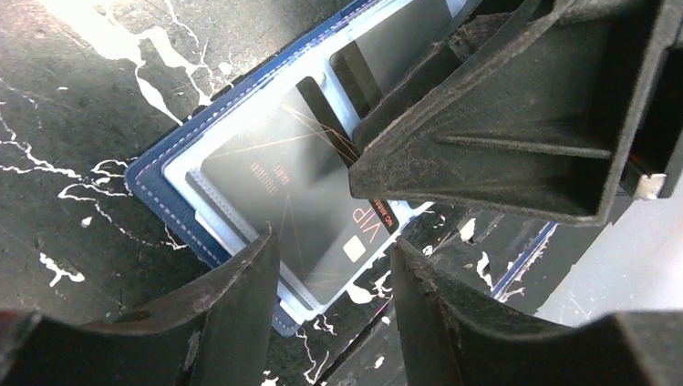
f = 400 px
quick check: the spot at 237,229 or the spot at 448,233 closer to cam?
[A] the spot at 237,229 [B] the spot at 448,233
A
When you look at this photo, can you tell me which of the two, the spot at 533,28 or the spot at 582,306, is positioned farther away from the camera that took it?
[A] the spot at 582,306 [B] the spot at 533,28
A
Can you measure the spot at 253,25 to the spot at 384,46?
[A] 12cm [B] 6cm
B
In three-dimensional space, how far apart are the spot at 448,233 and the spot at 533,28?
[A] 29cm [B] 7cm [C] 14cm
C
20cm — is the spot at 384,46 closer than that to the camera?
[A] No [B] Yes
B
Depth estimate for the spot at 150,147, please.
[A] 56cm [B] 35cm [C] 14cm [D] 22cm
C
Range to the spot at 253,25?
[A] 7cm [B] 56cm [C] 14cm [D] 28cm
C
